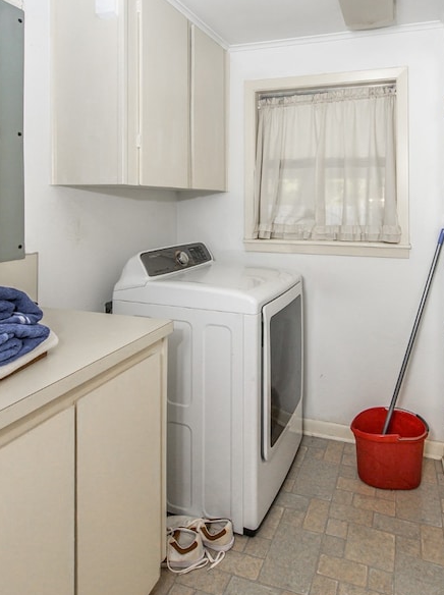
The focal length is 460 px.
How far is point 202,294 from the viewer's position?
75.2 inches

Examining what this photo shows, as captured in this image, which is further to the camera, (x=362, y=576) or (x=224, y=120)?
(x=224, y=120)

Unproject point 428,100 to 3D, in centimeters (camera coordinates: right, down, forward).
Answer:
(109, -104, 234)

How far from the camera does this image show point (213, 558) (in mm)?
1826

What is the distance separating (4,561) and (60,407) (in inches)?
12.1

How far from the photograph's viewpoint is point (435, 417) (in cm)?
252

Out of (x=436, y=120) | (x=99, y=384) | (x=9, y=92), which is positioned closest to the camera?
(x=99, y=384)

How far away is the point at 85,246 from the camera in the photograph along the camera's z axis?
2.11 m

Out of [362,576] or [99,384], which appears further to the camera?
[362,576]

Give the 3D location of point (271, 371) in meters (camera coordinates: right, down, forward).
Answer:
(0.22, 0.32, 2.00)

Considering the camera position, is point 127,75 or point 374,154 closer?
point 127,75

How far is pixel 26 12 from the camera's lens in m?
1.71

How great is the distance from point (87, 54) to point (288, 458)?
2063mm

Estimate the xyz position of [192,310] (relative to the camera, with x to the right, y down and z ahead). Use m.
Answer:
(-0.12, 0.05, 1.92)

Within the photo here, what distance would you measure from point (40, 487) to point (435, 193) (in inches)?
89.2

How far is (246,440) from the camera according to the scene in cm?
191

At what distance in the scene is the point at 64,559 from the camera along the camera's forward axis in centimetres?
111

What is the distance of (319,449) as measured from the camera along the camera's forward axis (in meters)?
2.64

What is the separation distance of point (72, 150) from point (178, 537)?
162 cm

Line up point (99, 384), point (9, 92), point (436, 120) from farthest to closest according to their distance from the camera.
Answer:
point (436, 120)
point (9, 92)
point (99, 384)

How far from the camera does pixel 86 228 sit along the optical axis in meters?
2.11

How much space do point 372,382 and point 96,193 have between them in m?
1.82

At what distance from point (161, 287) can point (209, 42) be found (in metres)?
1.45
